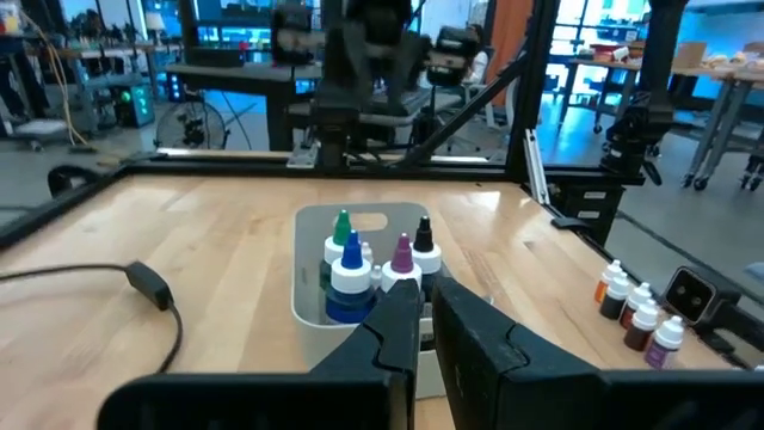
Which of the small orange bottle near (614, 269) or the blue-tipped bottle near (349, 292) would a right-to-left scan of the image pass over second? The blue-tipped bottle
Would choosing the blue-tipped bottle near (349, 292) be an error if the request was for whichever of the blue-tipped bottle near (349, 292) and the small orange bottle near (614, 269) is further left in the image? No
